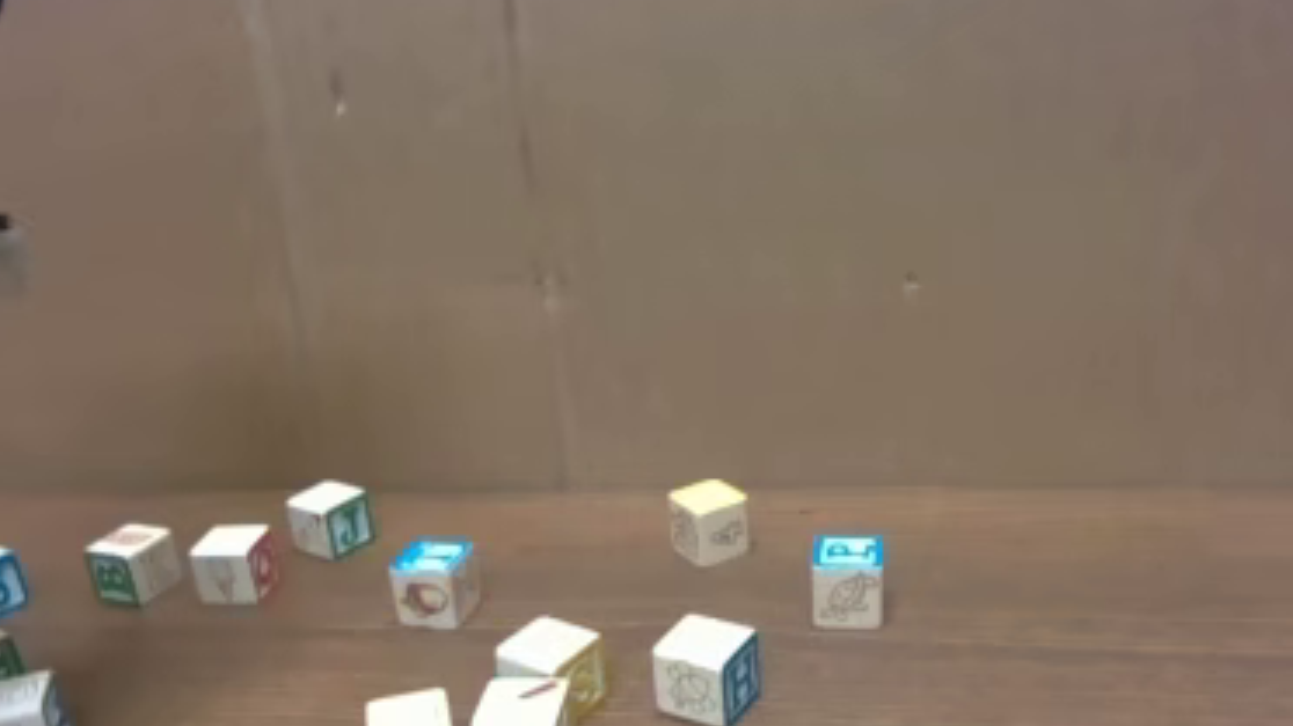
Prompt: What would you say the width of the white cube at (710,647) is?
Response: That'd be about 4.1 centimetres.

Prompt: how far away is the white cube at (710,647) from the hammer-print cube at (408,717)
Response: Around 11.5 centimetres, point to point.

